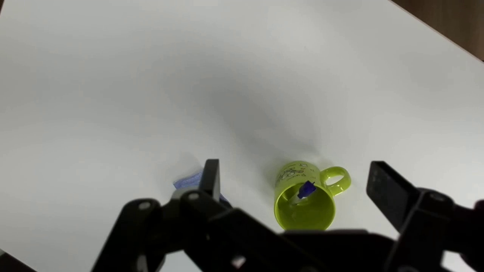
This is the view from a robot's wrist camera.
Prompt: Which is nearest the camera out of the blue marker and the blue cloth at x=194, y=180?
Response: blue marker

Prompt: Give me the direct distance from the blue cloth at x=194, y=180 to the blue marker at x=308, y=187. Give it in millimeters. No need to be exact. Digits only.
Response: 221

